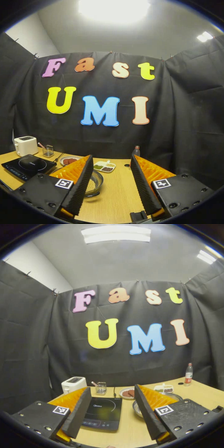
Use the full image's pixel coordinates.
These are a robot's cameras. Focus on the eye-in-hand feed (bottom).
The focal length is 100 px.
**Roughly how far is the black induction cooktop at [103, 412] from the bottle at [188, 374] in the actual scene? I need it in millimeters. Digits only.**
721

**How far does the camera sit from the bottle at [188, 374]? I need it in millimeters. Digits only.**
583

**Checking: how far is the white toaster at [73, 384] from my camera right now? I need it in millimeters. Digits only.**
616

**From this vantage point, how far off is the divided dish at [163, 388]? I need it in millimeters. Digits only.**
631

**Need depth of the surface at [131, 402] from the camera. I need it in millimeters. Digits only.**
547

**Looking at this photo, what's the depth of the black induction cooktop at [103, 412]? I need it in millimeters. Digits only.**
398

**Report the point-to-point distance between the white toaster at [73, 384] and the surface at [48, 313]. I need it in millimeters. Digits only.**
1120

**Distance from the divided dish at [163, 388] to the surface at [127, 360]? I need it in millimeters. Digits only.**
484

